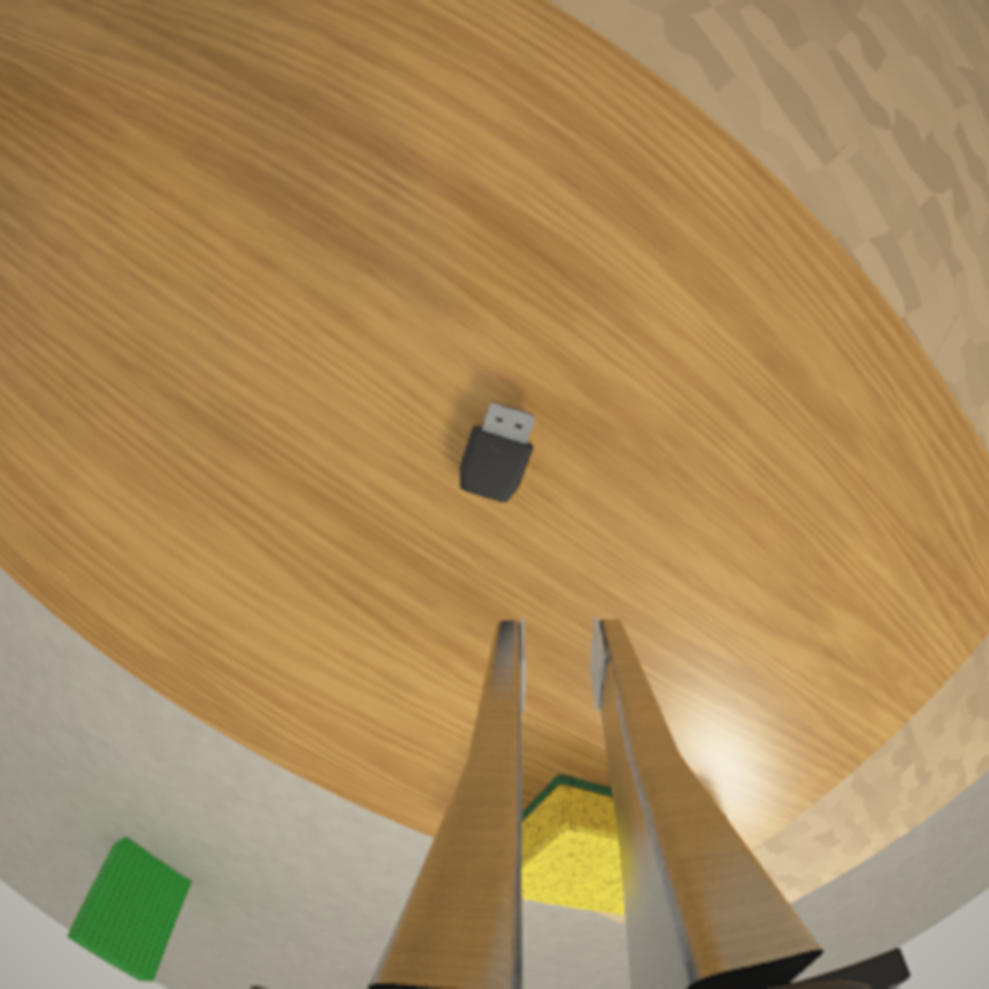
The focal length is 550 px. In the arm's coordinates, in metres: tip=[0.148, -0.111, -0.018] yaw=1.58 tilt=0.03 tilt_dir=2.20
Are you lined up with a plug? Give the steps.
Plug: pixel (497, 454)
Going straight down, the gripper lands at: (543, 547)
Offset right in the image ≈ -0.015 m
Offset up in the image ≈ 0.035 m
Image right, in the arm's axes = (cos(yaw), sin(yaw)) = (cos(1.58), sin(1.58)) = (-0.009, 1.000)
Image up, in the arm's axes = (-sin(yaw), cos(yaw)) = (-1.000, -0.009)
Move = offset right × image right + offset up × image up = -0.015 × (-0.009, 1.000) + 0.035 × (-1.000, -0.009) = (-0.035, -0.015) m
New position = tip + move = (0.148, -0.111) + (-0.035, -0.015) = (0.113, -0.126) m
Distance to move = √((-0.035)² + (-0.015)²) = 0.038 m
Lined up (within 0.02 m)? 0.038 ≥ 0.02, so no
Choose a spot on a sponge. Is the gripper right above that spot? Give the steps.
Sponge: pixel (573, 847)
Going straight down, the gripper lands at: (543, 547)
Offset right in the image ≈ 0.016 m
Offset up in the image ≈ -0.132 m
Image right, in the arm's axes = (cos(yaw), sin(yaw)) = (cos(1.58), sin(1.58)) = (-0.009, 1.000)
Image up, in the arm's axes = (-sin(yaw), cos(yaw)) = (-1.000, -0.009)
Move = offset right × image right + offset up × image up = 0.016 × (-0.009, 1.000) + (-0.132) × (-1.000, -0.009) = (0.132, 0.017) m
New position = tip + move = (0.148, -0.111) + (0.132, 0.017) = (0.280, -0.094) m
Distance to move = √(0.132² + 0.017²) = 0.133 m
Lined up (within 0.02 m)? 0.133 ≥ 0.02, so no
